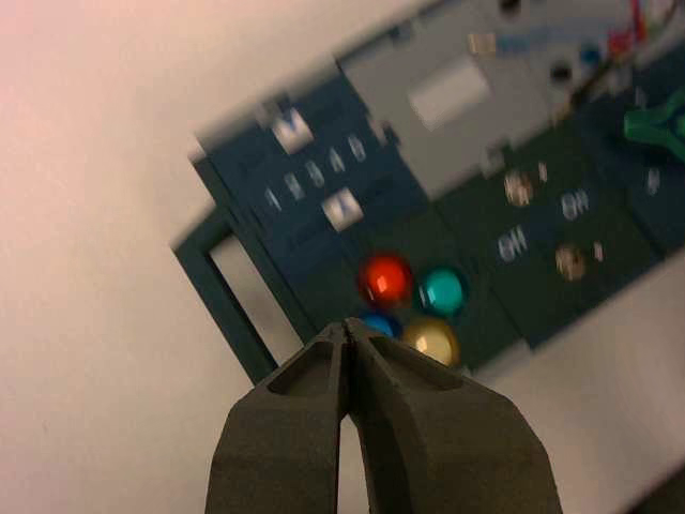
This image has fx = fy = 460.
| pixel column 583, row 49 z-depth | 30 cm |
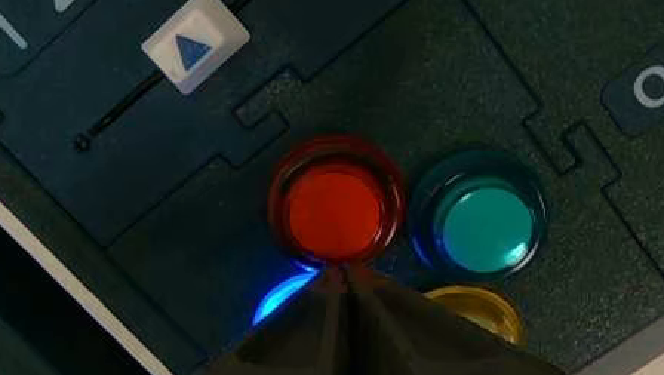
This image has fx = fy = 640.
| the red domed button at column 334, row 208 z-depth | 14 cm |
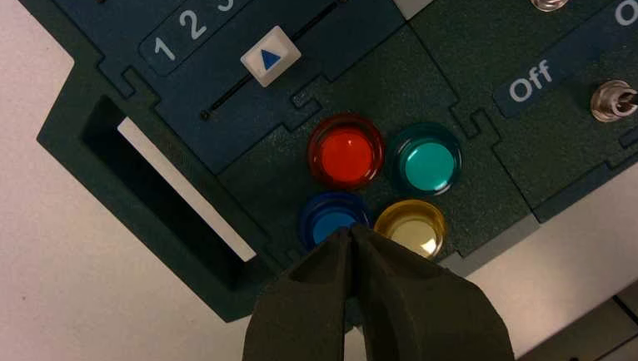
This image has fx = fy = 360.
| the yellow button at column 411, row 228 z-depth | 15 cm |
